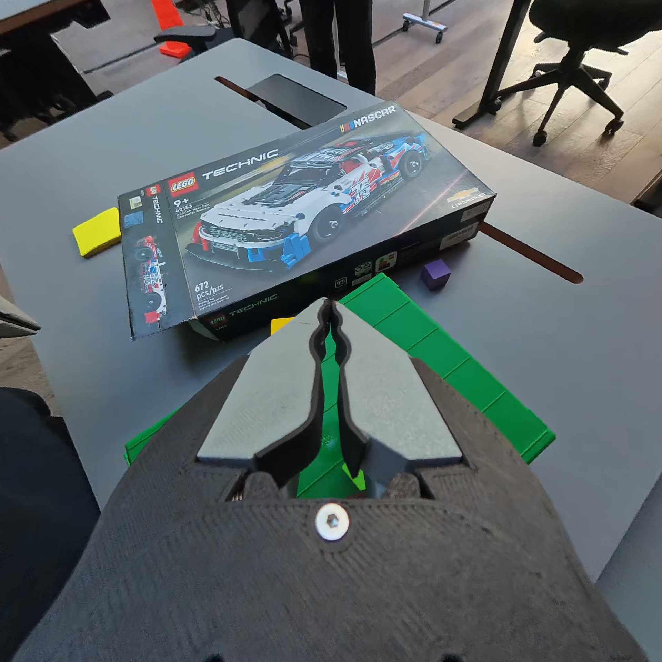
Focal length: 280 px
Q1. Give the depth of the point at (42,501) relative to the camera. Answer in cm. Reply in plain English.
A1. The estimated depth of the point at (42,501) from the camera is 25.6 cm.

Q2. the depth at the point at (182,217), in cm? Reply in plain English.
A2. In camera coordinates, the point at (182,217) has a depth of 37.6 cm.

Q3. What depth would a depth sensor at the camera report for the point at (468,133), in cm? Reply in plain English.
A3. The camera is separated from the point at (468,133) by 165.3 cm.

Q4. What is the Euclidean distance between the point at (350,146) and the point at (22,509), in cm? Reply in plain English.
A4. The 3D distance between the point at (350,146) and the point at (22,509) comes to 54.5 cm.

